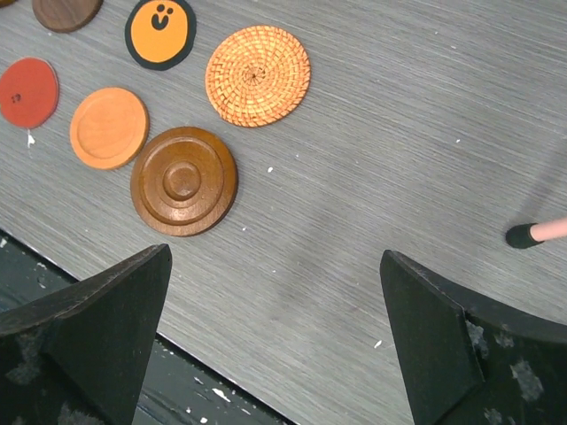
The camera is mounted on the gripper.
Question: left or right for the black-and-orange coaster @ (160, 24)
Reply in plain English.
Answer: The side of the gripper that the black-and-orange coaster @ (160, 24) is on is the left.

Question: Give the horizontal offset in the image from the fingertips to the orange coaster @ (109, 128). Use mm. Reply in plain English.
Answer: The lateral shift required before the jaws line up with the orange coaster @ (109, 128) is 177 millimeters to the left.

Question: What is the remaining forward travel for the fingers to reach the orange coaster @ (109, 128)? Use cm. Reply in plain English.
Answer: The remaining forward travel before the fingers are even with the orange coaster @ (109, 128) is 24.2 centimeters.

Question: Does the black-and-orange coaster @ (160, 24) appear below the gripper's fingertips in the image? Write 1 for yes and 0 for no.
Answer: 0.

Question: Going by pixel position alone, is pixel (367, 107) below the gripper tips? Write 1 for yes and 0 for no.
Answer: 0.

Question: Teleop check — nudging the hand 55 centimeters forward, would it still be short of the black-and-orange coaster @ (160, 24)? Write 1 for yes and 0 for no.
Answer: 0

